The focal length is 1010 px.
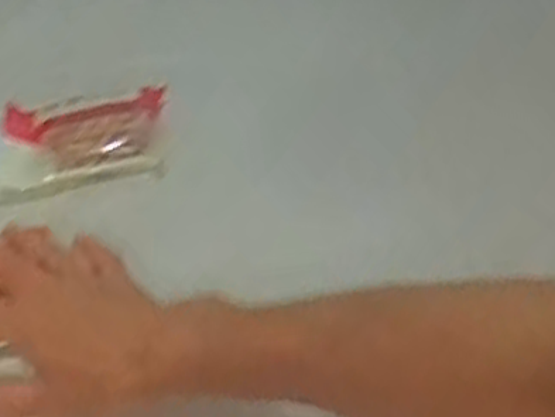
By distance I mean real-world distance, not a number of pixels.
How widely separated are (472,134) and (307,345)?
3.566 feet

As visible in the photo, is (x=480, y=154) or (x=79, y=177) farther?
(x=480, y=154)

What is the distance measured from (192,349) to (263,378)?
1.34 inches

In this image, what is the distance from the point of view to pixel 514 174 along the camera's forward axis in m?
1.416

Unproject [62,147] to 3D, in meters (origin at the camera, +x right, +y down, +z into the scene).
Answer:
(-0.152, -0.043, 0.714)

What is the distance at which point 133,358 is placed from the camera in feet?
1.487

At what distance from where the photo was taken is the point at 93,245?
0.569 metres

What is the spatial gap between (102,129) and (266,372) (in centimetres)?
32.7

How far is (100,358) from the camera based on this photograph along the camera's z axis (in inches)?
18.09

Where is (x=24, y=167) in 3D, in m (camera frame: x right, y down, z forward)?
(-0.176, -0.029, 0.702)

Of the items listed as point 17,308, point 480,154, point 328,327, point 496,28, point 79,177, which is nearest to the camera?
point 328,327

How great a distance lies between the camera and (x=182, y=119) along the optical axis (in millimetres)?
1391

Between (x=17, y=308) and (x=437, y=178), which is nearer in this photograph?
(x=17, y=308)

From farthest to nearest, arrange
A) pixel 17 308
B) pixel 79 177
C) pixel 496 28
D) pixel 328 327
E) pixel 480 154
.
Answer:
pixel 480 154, pixel 496 28, pixel 79 177, pixel 17 308, pixel 328 327

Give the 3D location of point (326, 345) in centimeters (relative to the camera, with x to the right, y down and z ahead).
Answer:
(2.0, 5.4, 39.8)

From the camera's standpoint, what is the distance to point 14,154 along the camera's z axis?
71.2cm

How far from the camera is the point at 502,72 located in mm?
1358

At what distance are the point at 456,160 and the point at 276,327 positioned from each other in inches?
44.66

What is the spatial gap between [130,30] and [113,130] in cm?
81.8

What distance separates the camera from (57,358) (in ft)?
1.555

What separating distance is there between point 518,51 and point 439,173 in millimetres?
282

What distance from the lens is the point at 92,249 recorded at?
0.568 m

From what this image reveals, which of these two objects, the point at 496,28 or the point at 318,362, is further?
the point at 496,28
